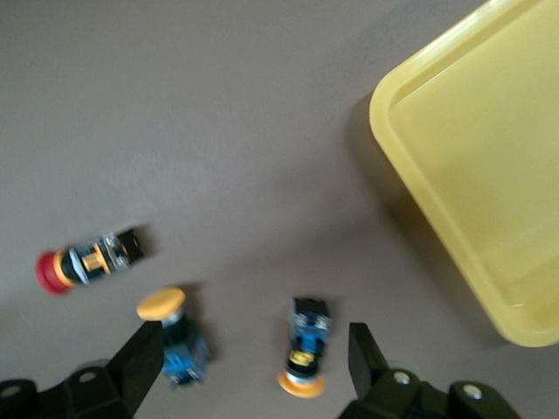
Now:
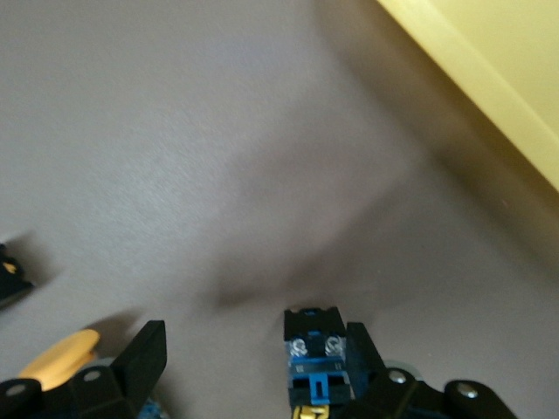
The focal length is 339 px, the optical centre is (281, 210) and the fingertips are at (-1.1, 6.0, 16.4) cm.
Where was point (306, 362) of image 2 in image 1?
[304, 327]
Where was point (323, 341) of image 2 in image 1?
[315, 317]
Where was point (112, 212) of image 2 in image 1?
[201, 219]
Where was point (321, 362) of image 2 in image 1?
[313, 329]
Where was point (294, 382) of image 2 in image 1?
[297, 338]
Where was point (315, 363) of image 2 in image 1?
[309, 329]
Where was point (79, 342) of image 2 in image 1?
[173, 296]
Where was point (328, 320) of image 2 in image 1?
[319, 307]
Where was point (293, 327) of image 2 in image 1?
[300, 308]
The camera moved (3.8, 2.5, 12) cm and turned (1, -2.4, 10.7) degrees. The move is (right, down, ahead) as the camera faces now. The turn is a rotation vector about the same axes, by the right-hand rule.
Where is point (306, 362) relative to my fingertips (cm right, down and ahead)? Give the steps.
In image 1: (304, 327)
Lens distortion: small
Without the rotation = (304, 327) rotated by (-1, 2.4, -10.7) degrees = (341, 327)
Disparity in x = 341 - 306 = 35 px
Pixels from centre = 341 - 281 = 60 px
Depth = (focal length * move right - pixels from centre * move ahead) / disparity = (339 * 3.8 - 60 * 12) / 35 = (1288.2 - 720) / 35 = 568.2 / 35 = 16.2 cm
Right of the camera = (x - centre x) * depth / focal length = (306 - 281) * 16.2 / 339 = 1.2 cm
Down from the camera = (y - centre y) * depth / focal length = (362 - 210) * 16.2 / 339 = 7.3 cm
From the fingertips = (right, down, depth) - fingertips = (1.2, 7.3, 16.2) - (-1.1, 6.0, 16.4) = (2.3, 1.3, -0.2) cm
Between the fingers? maybe
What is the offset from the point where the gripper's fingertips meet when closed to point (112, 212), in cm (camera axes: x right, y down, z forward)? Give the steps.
In image 1: (201, 219)
Lens distortion: small
Without the rotation = (201, 219) rotated by (-1, 2.4, -10.7) degrees = (219, 238)
Disparity in x = 219 - 112 = 107 px
Pixels from centre = 219 - 281 = -62 px
Depth = (focal length * move right - pixels from centre * move ahead) / disparity = (339 * 3.8 - (-62) * 12) / 107 = (1288.2 - (-744)) / 107 = 2032.2 / 107 = 19.0 cm
Right of the camera = (x - centre x) * depth / focal length = (112 - 281) * 19.0 / 339 = -9.5 cm
Down from the camera = (y - centre y) * depth / focal length = (212 - 210) * 19.0 / 339 = 0.1 cm
From the fingertips = (right, down, depth) - fingertips = (-9.5, 0.1, 19.0) - (-1.1, 6.0, 16.4) = (-8.4, -5.9, 2.6) cm
Between the fingers? no
